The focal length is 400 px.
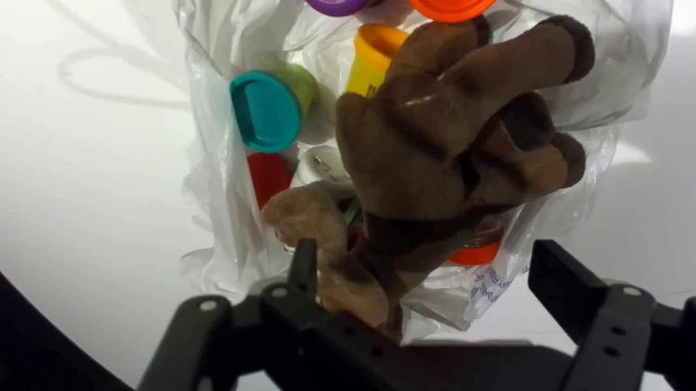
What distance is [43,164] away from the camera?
0.424 meters

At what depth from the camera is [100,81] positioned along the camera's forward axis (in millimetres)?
345

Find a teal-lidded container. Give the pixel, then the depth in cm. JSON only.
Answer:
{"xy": [267, 112], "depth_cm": 25.2}

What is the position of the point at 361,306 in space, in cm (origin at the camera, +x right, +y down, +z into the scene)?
(0.5, 4.9, 18.0)

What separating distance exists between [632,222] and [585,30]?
0.551ft

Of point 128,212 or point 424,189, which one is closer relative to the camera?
point 424,189

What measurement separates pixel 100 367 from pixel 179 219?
402 millimetres

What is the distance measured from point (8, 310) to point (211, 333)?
731 mm

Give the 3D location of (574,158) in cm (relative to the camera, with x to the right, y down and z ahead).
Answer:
(9.6, -1.7, 17.1)

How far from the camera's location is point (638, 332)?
9.0cm

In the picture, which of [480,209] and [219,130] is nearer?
[480,209]

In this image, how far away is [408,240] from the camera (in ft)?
0.584

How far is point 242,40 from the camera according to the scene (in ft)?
0.821

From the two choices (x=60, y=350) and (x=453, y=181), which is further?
(x=60, y=350)

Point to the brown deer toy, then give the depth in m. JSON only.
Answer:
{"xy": [403, 157], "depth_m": 0.160}

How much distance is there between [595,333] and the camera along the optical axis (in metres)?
0.090

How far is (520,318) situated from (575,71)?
0.239m

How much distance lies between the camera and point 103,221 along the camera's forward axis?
0.442 meters

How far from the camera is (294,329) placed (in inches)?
3.82

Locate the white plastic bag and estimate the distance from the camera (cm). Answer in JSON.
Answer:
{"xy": [603, 100], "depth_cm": 20.0}
